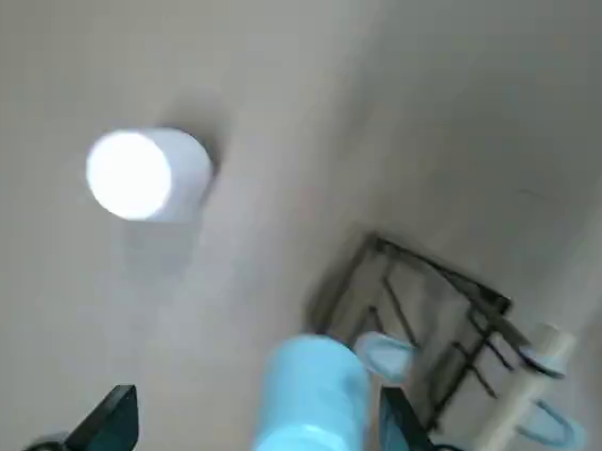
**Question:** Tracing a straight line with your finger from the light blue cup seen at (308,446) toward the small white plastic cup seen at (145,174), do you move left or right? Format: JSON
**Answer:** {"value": "left"}

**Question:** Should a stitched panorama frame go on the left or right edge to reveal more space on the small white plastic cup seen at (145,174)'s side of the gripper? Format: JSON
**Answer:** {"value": "left"}

